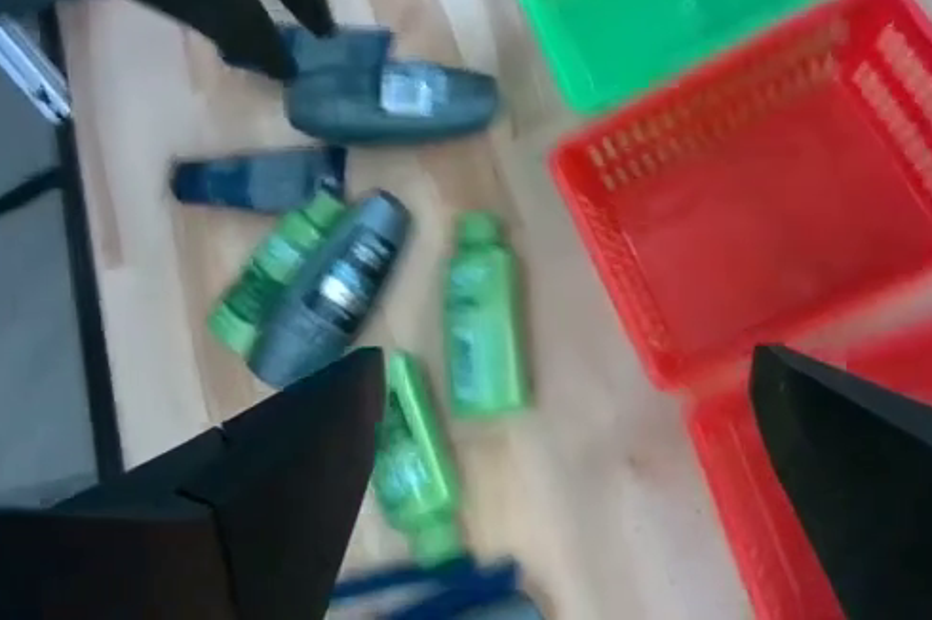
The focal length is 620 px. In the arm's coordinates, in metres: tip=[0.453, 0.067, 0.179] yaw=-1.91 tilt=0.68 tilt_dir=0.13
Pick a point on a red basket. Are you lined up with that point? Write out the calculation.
Red basket: at (799, 179)
Where the gripper would land if lowered straight down: (674, 403)
Offset right in the image ≈ 0.055 m
Offset up in the image ≈ 0.102 m
Image right, in the arm's axes = (cos(yaw), sin(yaw)) = (cos(-1.91), sin(-1.91)) = (-0.333, -0.943)
Image up, in the arm's axes = (-sin(yaw), cos(yaw)) = (0.943, -0.333)
Move = offset right × image right + offset up × image up = 0.055 × (-0.333, -0.943) + 0.102 × (0.943, -0.333) = (0.078, -0.086) m
Target = tip + move = (0.453, 0.067) + (0.078, -0.086) = (0.531, -0.019) m
Distance to move = √(0.078² + (-0.086)²) = 0.116 m
Lined up (within 0.02 m)? 0.116 ≥ 0.02, so no
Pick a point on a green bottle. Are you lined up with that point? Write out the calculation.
Green bottle: at (485, 364)
Where the gripper would land if lowered straight down: (674, 403)
Offset right in the image ≈ -0.088 m
Offset up in the image ≈ 0.020 m
Image right, in the arm's axes = (cos(yaw), sin(yaw)) = (cos(-1.91), sin(-1.91)) = (-0.333, -0.943)
Image up, in the arm's axes = (-sin(yaw), cos(yaw)) = (0.943, -0.333)
Move = offset right × image right + offset up × image up = -0.088 × (-0.333, -0.943) + 0.020 × (0.943, -0.333) = (0.048, 0.076) m
Target = tip + move = (0.453, 0.067) + (0.048, 0.076) = (0.501, 0.143) m
Distance to move = √(0.048² + 0.076²) = 0.090 m
Lined up (within 0.02 m)? 0.090 ≥ 0.02, so no
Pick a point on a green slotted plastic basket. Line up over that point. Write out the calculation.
Green slotted plastic basket: at (643, 2)
Where the gripper would land if lowered straight down: (674, 403)
Offset right in the image ≈ -0.011 m
Offset up in the image ≈ 0.207 m
Image right, in the arm's axes = (cos(yaw), sin(yaw)) = (cos(-1.91), sin(-1.91)) = (-0.333, -0.943)
Image up, in the arm's axes = (-sin(yaw), cos(yaw)) = (0.943, -0.333)
Move = offset right × image right + offset up × image up = -0.011 × (-0.333, -0.943) + 0.207 × (0.943, -0.333) = (0.199, -0.059) m
Target = tip + move = (0.453, 0.067) + (0.199, -0.059) = (0.652, 0.008) m
Distance to move = √(0.199² + (-0.059)²) = 0.208 m
Already lined up (within 0.02 m)? 0.208 ≥ 0.02, so no
